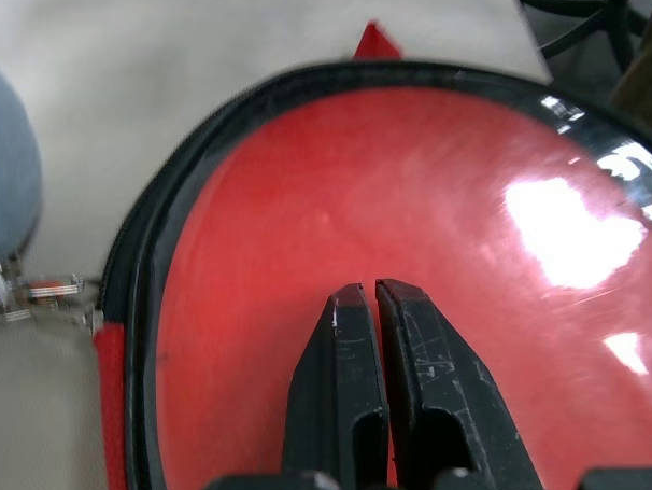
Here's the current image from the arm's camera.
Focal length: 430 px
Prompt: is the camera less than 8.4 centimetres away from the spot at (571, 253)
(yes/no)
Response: no

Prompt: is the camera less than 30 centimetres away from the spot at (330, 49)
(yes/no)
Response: yes

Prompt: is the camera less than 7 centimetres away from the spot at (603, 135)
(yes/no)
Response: no

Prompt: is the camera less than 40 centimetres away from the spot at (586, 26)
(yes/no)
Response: no

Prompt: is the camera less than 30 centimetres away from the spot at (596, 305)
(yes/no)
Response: yes

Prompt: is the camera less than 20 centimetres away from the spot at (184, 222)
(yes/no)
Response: yes

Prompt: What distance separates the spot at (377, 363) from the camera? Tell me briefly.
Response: 6.7 centimetres, roughly.

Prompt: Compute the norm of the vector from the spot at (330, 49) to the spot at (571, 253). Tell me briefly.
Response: Best guess: 12.9 centimetres.

